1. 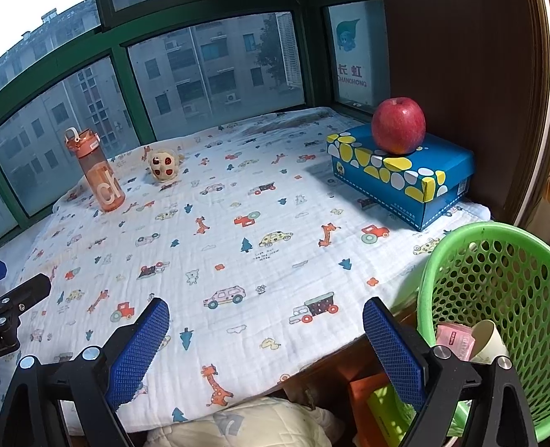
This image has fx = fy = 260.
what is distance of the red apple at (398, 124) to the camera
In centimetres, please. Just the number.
30.5
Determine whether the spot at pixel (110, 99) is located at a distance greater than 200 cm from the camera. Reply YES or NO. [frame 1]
NO.
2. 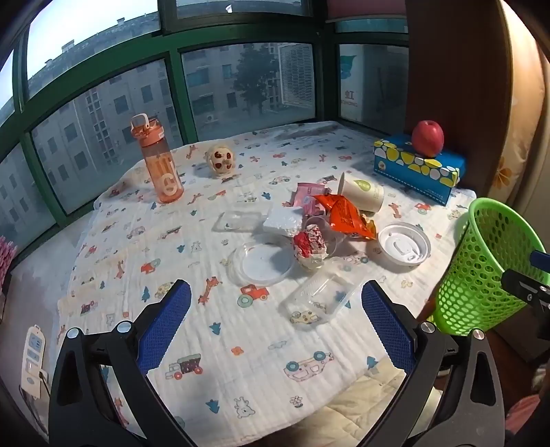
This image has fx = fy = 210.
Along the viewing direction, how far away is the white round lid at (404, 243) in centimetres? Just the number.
30.7
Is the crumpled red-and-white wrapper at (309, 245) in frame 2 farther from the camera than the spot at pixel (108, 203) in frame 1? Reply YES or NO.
NO.
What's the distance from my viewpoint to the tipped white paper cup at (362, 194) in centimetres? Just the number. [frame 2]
35.6
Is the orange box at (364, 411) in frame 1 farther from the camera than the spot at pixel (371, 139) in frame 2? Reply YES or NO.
NO.
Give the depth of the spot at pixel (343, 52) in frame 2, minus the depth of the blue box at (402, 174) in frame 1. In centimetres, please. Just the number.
52.3
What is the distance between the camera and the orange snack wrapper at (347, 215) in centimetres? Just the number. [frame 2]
30.0
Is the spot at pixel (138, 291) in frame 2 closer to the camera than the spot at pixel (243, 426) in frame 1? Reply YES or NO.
NO.
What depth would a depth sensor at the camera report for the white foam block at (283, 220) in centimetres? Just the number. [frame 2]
34.9
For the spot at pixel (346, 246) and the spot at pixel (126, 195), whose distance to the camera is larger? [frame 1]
spot at pixel (126, 195)
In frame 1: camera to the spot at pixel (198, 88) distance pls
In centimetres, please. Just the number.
72.1
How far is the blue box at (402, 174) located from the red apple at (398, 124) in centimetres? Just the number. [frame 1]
6.9
